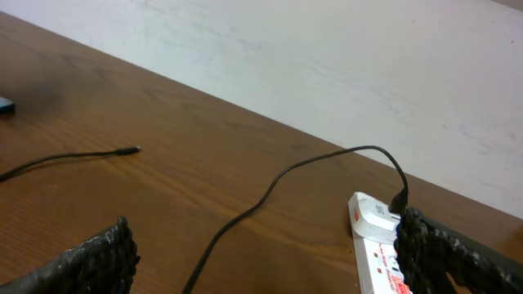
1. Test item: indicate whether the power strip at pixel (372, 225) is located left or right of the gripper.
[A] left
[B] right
[B] right
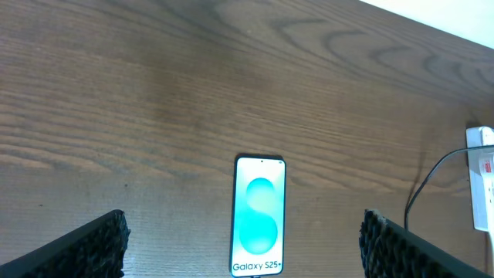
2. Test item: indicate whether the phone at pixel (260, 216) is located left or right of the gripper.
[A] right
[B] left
[A] right
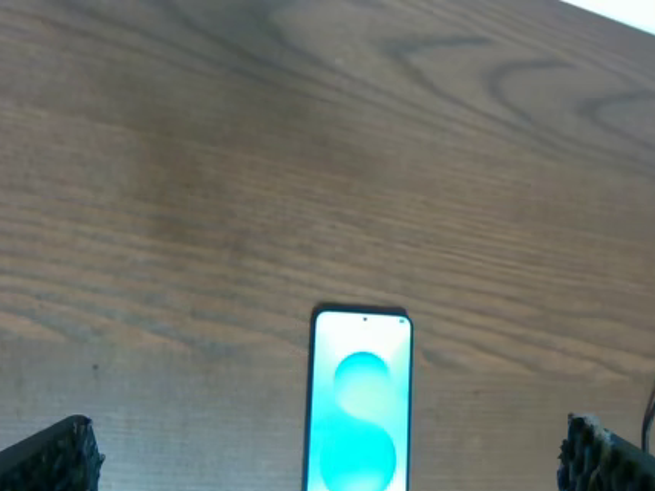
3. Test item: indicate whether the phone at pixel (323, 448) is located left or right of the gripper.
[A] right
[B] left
[B] left
